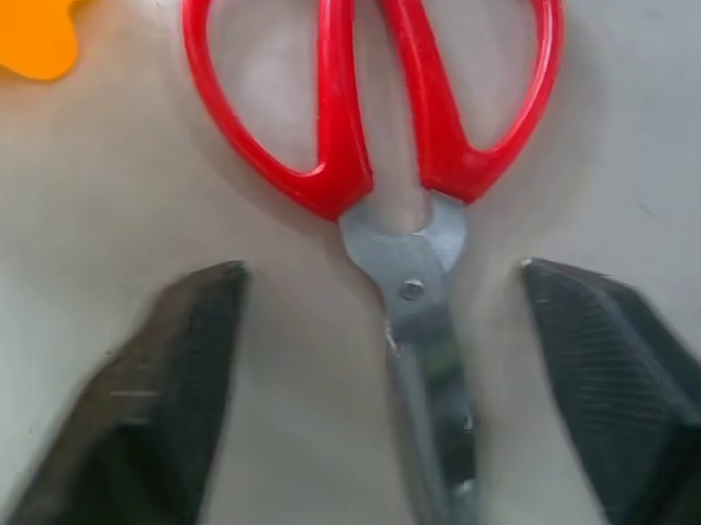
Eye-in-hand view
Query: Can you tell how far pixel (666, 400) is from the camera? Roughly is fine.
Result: 6 cm.
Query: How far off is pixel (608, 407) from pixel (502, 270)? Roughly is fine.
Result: 3 cm.
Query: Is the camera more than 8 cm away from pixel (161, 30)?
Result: Yep.
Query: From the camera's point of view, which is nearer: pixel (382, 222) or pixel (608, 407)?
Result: Pixel (608, 407).
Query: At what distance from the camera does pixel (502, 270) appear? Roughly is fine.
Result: 10 cm.
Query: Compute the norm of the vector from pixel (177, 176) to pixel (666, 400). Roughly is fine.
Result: 9 cm.
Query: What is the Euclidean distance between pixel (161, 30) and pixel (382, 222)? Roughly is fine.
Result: 7 cm.
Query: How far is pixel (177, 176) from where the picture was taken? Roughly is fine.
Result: 10 cm.
